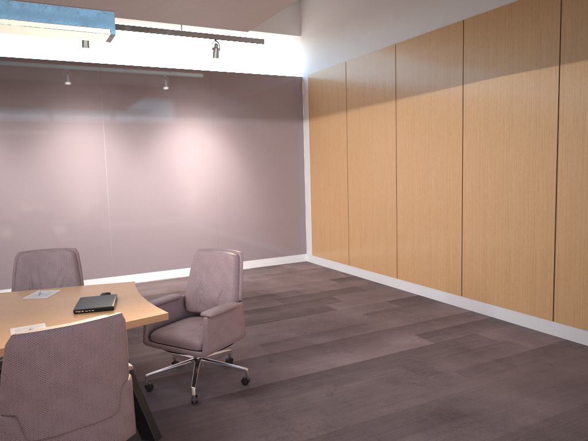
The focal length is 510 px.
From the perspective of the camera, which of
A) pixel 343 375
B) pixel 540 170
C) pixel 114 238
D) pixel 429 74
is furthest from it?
pixel 114 238

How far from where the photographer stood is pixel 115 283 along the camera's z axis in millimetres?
3777

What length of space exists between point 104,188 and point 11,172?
114 cm

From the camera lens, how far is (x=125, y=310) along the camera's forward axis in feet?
9.98

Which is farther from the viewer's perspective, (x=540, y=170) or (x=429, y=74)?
(x=429, y=74)

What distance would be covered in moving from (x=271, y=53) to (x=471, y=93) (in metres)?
4.09

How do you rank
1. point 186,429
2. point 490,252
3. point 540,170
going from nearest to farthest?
point 186,429 < point 540,170 < point 490,252

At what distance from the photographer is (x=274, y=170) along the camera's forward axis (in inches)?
322

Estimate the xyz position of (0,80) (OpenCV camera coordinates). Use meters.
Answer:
(-3.65, -1.74, 6.32)

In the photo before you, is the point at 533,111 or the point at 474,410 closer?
the point at 474,410

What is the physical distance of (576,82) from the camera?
424 centimetres

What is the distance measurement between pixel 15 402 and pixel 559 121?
4.43 m

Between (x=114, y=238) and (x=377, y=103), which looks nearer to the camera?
(x=377, y=103)

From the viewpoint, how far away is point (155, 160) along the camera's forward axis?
7.29 m

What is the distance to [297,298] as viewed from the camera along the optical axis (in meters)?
6.17

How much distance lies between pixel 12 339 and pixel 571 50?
4.52 metres

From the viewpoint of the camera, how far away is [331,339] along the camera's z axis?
466cm

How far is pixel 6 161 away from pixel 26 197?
0.51 m

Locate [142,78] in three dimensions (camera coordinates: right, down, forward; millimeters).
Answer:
(-2121, -1977, 7112)

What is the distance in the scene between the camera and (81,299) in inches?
127

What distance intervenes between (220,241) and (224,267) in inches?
159

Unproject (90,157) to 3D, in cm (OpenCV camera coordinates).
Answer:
(-275, -86, 687)

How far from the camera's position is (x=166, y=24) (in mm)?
7349
